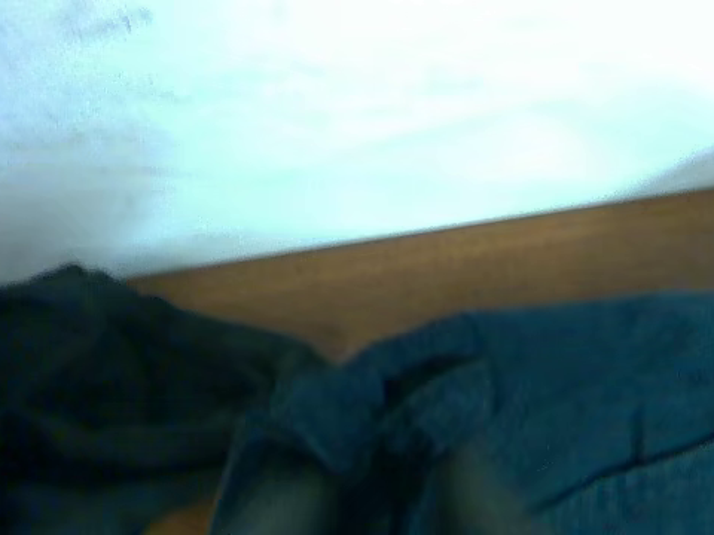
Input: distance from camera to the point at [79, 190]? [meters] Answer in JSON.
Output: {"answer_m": 0.279}
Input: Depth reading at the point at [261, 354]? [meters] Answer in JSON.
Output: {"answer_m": 0.281}
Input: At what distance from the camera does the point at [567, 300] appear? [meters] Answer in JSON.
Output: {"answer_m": 0.298}
